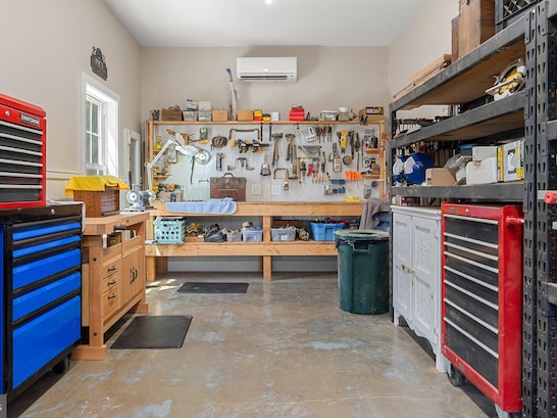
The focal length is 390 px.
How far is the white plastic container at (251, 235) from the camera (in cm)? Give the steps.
Edges: (242, 234), (262, 234)
Physical span ~ 26.0 cm
Span in the image = 262 - 242 = 20 px
Depth = focal length * physical span / span in the image = 390 * 26.0 / 20 = 507.0 cm
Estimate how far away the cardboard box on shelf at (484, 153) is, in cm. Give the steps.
Edges: (471, 153), (496, 153)
Physical span ~ 13.2 cm
Span in the image = 496 - 471 = 25 px
Depth = focal length * physical span / span in the image = 390 * 13.2 / 25 = 205.9 cm
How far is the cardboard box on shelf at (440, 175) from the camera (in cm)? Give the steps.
Edges: (424, 181), (456, 181)
Physical span ~ 20.6 cm
Span in the image = 456 - 424 = 32 px
Depth = focal length * physical span / span in the image = 390 * 20.6 / 32 = 251.1 cm
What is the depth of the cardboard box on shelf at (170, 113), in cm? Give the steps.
Edges: (159, 114), (182, 113)
Physical span ~ 31.5 cm
Span in the image = sqrt((182 - 159)**2 + (114 - 113)**2) = 23 px
Depth = focal length * physical span / span in the image = 390 * 31.5 / 23 = 534.1 cm
